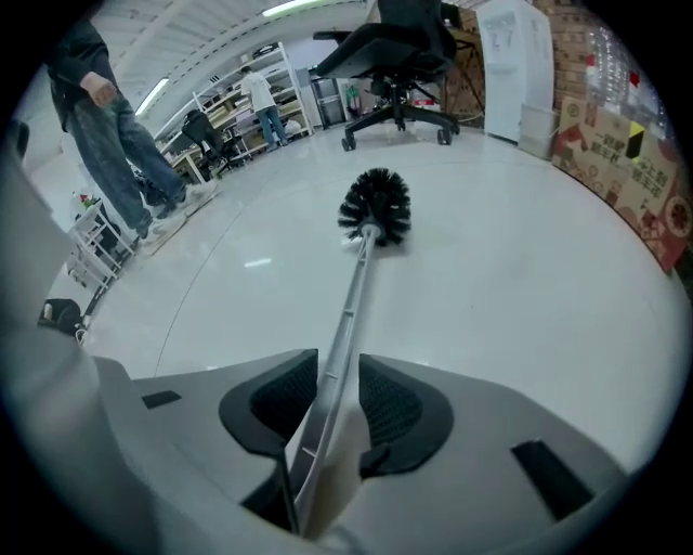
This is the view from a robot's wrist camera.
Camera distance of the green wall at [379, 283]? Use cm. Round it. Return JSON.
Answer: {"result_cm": null}
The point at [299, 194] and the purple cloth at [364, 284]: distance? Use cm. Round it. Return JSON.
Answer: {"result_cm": null}
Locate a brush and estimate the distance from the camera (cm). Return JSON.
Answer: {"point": [376, 207], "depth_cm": 17}
